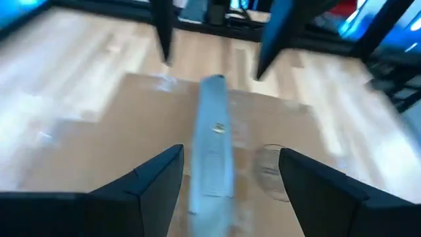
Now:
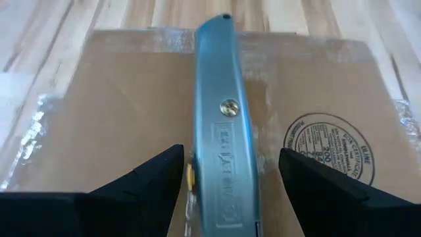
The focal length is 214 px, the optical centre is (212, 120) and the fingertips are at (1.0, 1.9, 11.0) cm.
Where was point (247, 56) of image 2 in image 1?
[232, 103]
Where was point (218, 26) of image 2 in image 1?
[215, 80]
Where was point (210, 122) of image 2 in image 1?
[205, 134]
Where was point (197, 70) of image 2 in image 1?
[201, 104]
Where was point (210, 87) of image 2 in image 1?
[209, 115]
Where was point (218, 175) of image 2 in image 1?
[207, 166]
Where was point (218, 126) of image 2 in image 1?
[209, 138]
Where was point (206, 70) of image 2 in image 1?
[207, 104]
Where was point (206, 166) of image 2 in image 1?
[199, 161]
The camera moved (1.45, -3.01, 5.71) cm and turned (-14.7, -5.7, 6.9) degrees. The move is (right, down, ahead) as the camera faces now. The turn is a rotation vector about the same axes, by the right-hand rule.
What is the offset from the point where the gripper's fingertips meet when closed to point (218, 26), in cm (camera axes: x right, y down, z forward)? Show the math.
Same point in image 1: (215, 80)
Lens distortion: small, but the parallax is too slight for a reliable depth
Depth by eye ≈ 13.6 cm
Right of the camera = (x - centre x) × depth / focal length = (218 - 212) × 13.6 / 214 = 0.4 cm
Down from the camera = (y - centre y) × depth / focal length = (26 - 120) × 13.6 / 214 = -6.0 cm
From the fingertips = (right, down, depth) - fingertips = (0.4, -6.0, 13.6) - (1.0, 1.9, 11.0) = (-0.6, -7.9, 2.6) cm
If I closed now, would that point be between the fingertips? no
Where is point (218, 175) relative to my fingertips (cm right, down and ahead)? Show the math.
Same point in image 1: (207, 166)
Lens distortion: small
Corrected for the turn = (207, 166) rotated by (14.7, 5.7, -6.9) degrees = (230, 110)
Disparity in y = 110 - 175 = -65 px
Pixels from centre = 110 - 120 = -10 px
Depth = (focal length × move down - pixels from centre × move ahead) / disparity = (214 × (-3.01) - (-10) × 5.71) / (-65) = (-644.14 - (-57.1)) / (-65) = -587.04 / (-65) = 9.0 cm
Right of the camera = (x - centre x) × depth / focal length = (218 - 212) × 9.0 / 214 = 0.3 cm
Down from the camera = (y - centre y) × depth / focal length = (175 - 120) × 9.0 / 214 = 2.3 cm
From the fingertips = (right, down, depth) - fingertips = (0.3, 2.3, 9.0) - (1.0, 1.9, 11.0) = (-0.7, 0.4, -2.0) cm
If I closed now, would that point be between the fingertips? yes
